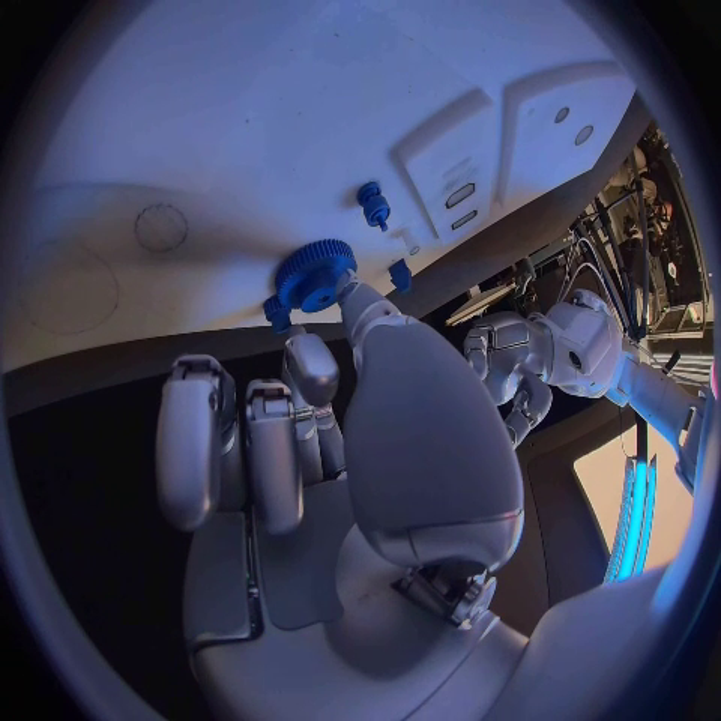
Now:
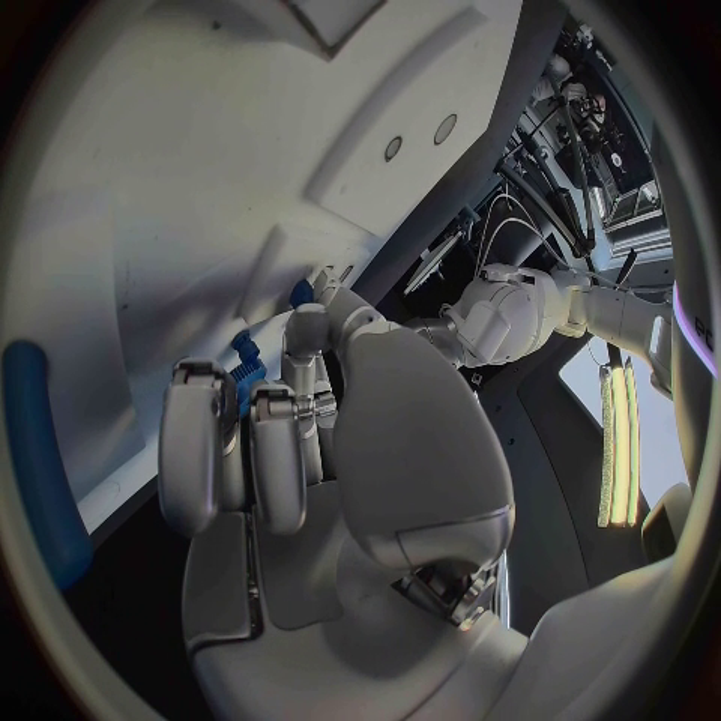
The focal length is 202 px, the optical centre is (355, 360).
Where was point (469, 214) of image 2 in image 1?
[528, 268]
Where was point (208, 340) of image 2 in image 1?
[355, 144]
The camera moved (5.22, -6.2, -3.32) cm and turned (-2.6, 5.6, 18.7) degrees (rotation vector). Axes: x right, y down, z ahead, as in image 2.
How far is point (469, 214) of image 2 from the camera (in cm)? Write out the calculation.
In image 1: (528, 268)
Lens distortion: too large to triangulate
Depth by eye ≈ 99.2 cm
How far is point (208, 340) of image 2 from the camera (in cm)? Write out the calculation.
In image 1: (355, 144)
Lens distortion: too large to triangulate
Depth by eye ≈ 9.5 cm
